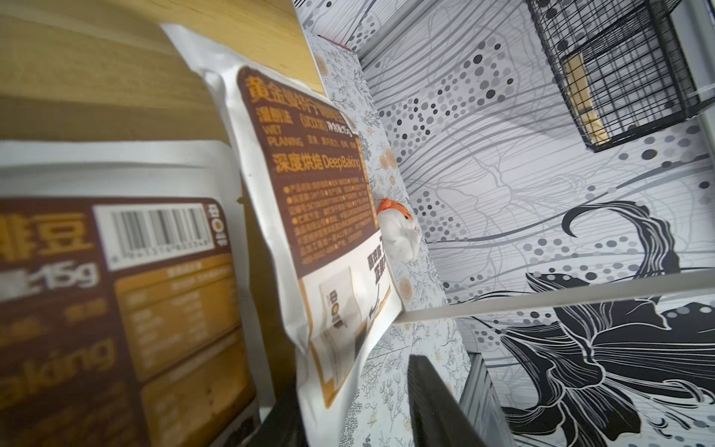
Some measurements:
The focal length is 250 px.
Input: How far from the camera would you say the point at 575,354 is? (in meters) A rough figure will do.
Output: 0.52
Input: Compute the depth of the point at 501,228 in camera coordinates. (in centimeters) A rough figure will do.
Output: 55
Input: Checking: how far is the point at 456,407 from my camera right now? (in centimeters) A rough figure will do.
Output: 7
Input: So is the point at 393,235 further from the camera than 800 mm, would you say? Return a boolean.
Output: False
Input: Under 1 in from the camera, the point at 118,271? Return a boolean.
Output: False
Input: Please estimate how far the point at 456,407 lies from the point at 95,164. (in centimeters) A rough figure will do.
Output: 11
